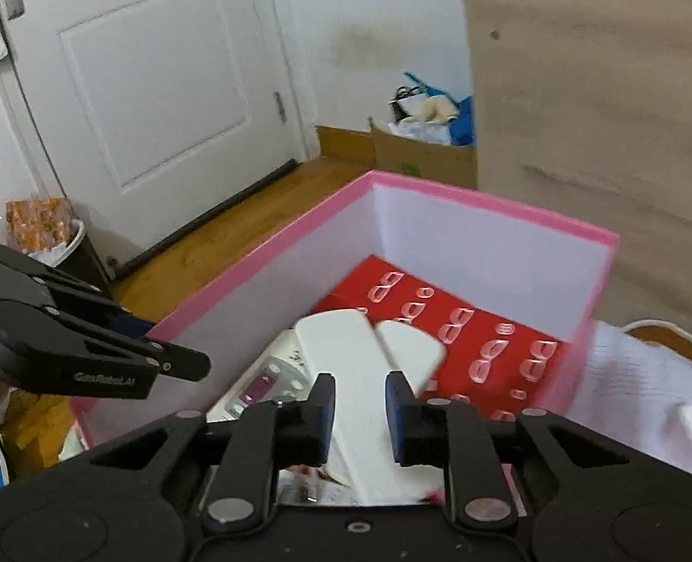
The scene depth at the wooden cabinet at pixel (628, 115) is 44.3 cm.
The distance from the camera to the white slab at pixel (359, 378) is 27.0 cm.
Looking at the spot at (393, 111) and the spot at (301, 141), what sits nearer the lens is the spot at (393, 111).
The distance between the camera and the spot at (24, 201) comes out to 88.3 cm.
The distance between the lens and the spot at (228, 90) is 122.2 cm.
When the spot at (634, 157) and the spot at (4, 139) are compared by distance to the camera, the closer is the spot at (634, 157).
